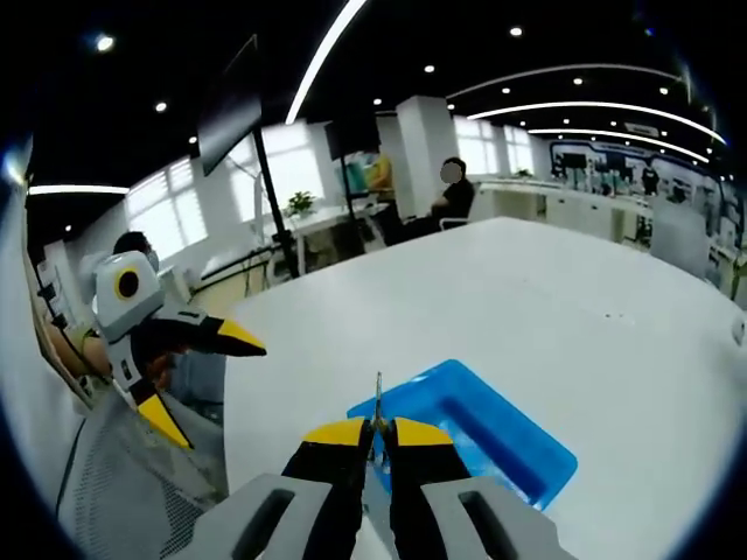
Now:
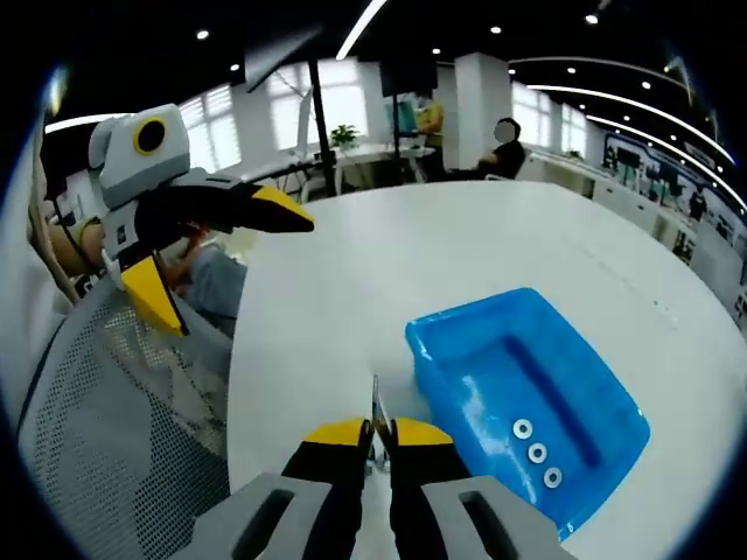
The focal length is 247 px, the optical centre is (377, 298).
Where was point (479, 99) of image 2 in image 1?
[424, 143]
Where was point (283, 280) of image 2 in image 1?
[255, 373]
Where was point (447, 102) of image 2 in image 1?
[394, 151]
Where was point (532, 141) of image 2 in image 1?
[481, 171]
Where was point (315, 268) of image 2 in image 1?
[281, 359]
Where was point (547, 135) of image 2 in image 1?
[495, 161]
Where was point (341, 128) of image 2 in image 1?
[298, 196]
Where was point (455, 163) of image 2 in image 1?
[411, 211]
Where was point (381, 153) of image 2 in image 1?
[337, 217]
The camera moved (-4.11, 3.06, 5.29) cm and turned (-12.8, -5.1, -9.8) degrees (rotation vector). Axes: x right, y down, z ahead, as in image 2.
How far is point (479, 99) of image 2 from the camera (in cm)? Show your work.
Match in image 1: (424, 143)
Lens distortion: too large to triangulate
Estimated depth ≈ 248.8 cm
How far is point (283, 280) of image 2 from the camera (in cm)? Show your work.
Match in image 1: (255, 373)
Lens distortion: too large to triangulate
Estimated depth ≈ 32.4 cm
